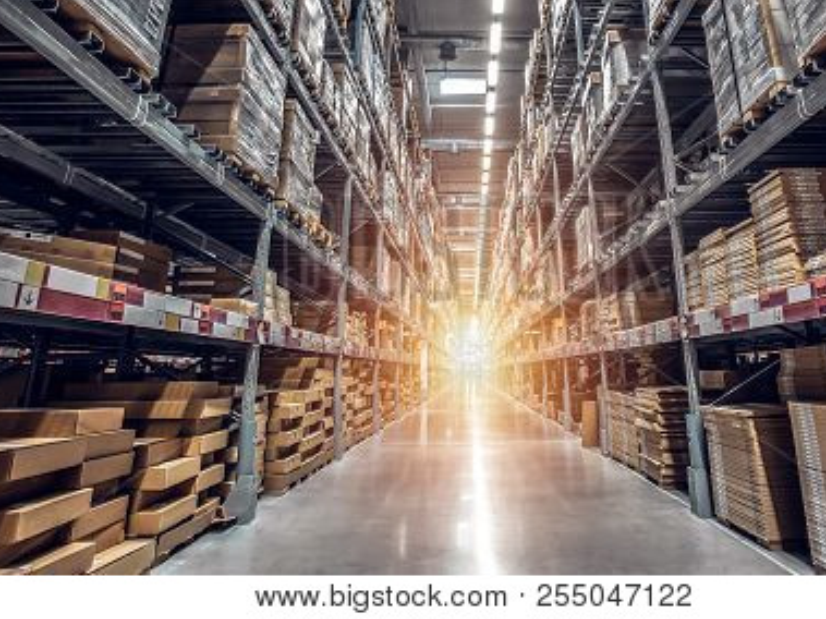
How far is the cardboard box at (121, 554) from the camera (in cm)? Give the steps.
Edges: (93, 557), (155, 557)
True size: about 30.5 cm
Size in pixels = 155 - 93 = 62 px
Focal length: about 520 px
Distance from the camera = focal length * true size / size in pixels = 520 * 30.5 / 62 = 255.8 cm
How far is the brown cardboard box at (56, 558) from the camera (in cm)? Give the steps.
Edges: (18, 566), (91, 566)
True size: about 29.1 cm
Size in pixels = 91 - 18 = 73 px
Distance from the camera = focal length * true size / size in pixels = 520 * 29.1 / 73 = 207.3 cm
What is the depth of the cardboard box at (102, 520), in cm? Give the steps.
Edges: (70, 531), (128, 505)
True size: about 30.0 cm
Size in pixels = sqrt((128 - 70)^2 + (531 - 505)^2) = 64 px
Distance from the camera = focal length * true size / size in pixels = 520 * 30.0 / 64 = 243.8 cm
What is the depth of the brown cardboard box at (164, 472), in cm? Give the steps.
Edges: (135, 484), (200, 465)
True size: about 37.4 cm
Size in pixels = sqrt((200 - 135)^2 + (484 - 465)^2) = 68 px
Distance from the camera = focal length * true size / size in pixels = 520 * 37.4 / 68 = 286.0 cm
